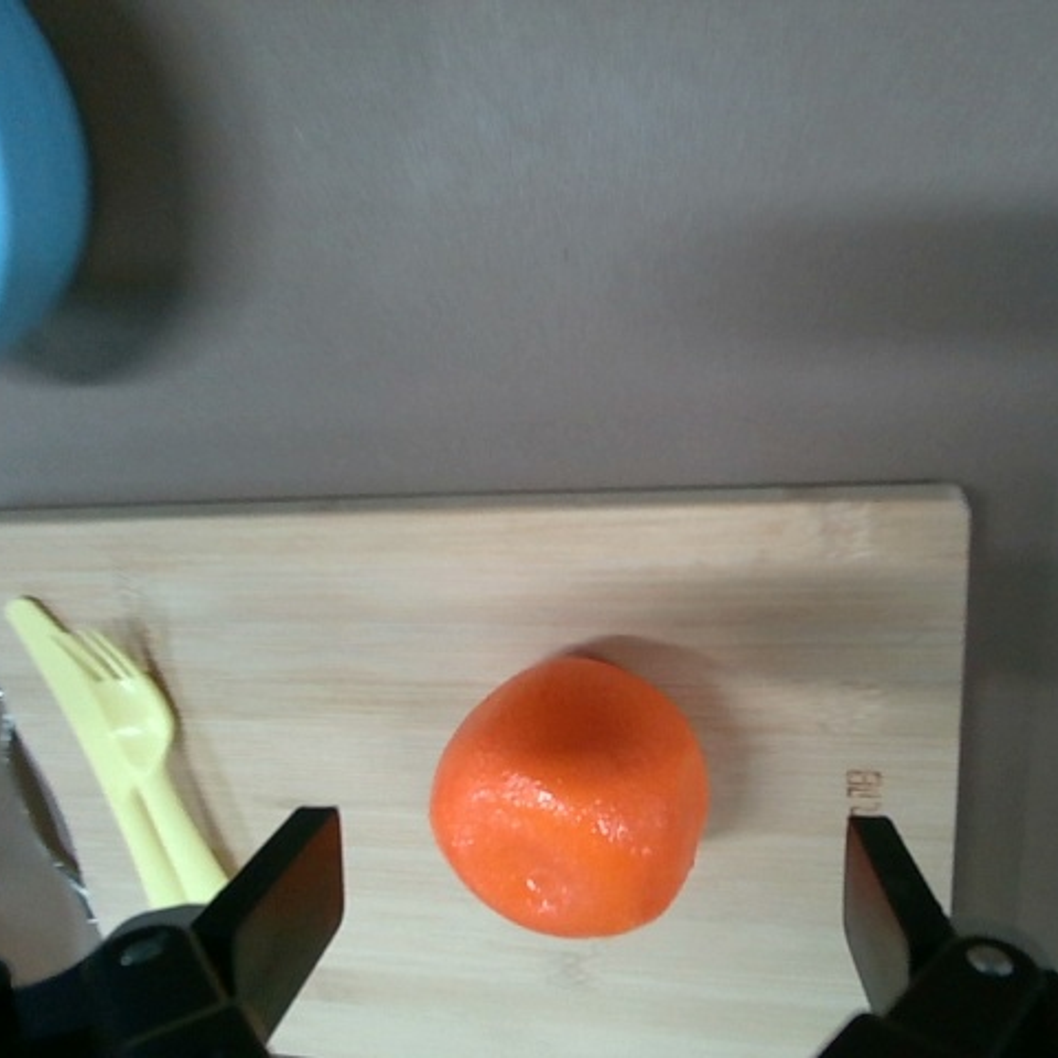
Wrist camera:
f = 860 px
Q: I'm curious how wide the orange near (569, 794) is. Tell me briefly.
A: Roughly 72 mm.
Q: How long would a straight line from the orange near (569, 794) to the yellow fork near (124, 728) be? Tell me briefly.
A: It's about 181 mm.
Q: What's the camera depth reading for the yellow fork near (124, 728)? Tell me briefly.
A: Its depth is about 291 mm.
